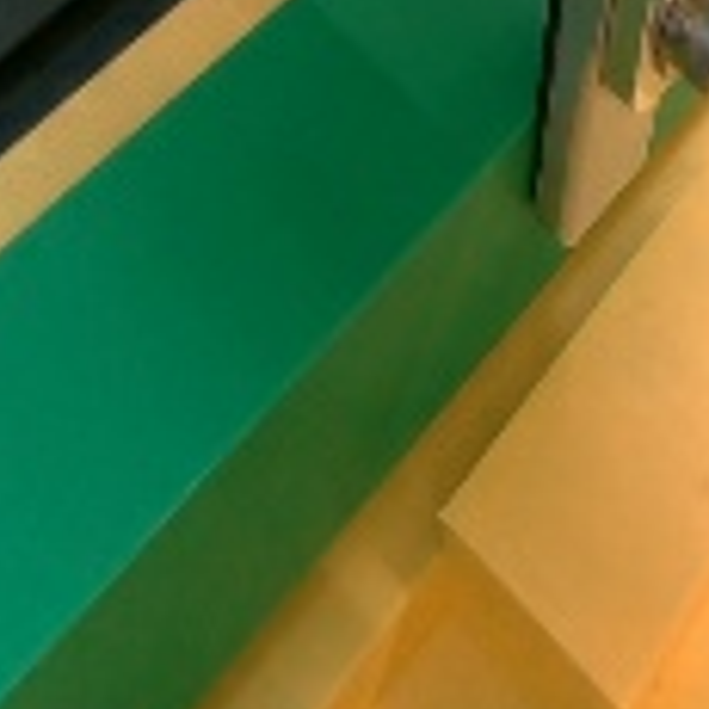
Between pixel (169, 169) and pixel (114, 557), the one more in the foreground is pixel (114, 557).
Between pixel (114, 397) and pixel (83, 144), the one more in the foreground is pixel (114, 397).
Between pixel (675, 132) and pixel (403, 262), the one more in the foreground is pixel (403, 262).
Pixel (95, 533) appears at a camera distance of 4.1 inches.
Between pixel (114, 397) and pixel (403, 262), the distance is 1.4 inches.
